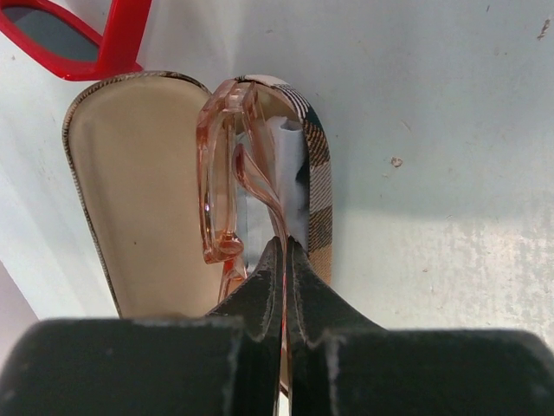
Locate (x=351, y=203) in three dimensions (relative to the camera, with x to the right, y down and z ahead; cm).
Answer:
(3.1, -0.2, 15.3)

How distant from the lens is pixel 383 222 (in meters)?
0.15

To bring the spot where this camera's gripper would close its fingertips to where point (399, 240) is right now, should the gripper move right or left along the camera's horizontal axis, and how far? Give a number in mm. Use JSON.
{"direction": "right", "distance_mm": 46}

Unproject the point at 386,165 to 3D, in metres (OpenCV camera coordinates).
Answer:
(0.041, -0.016, 0.137)

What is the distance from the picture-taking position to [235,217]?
0.18m

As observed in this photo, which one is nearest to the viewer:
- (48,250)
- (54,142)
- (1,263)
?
(54,142)

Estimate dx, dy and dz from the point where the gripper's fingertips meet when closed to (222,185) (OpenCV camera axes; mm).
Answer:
(-28, -27, 22)

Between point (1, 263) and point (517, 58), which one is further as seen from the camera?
point (1, 263)

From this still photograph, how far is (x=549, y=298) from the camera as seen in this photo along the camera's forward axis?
0.12 metres

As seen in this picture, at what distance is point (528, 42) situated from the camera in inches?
3.84

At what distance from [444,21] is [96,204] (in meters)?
0.14

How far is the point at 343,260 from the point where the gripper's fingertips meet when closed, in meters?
0.04

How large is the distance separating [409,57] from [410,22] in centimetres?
1.0

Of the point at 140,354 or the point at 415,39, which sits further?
the point at 415,39

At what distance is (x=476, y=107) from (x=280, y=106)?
2.55 inches

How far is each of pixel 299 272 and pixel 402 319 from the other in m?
0.08

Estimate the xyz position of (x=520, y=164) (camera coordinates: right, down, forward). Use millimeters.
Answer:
(75, -13, 112)

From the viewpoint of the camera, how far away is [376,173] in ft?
0.46

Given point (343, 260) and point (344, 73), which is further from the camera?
point (343, 260)

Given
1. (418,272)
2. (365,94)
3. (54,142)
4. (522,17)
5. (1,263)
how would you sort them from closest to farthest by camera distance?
(522,17) → (365,94) → (418,272) → (54,142) → (1,263)

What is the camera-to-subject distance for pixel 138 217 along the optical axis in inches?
6.46

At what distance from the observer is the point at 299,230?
5.50 inches

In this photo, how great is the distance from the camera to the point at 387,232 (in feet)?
0.49

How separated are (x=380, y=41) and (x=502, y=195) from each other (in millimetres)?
64

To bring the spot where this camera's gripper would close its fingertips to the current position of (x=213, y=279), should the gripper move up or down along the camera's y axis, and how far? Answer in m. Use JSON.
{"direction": "down", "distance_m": 0.022}

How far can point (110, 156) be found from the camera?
0.15m

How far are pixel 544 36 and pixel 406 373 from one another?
0.347 ft
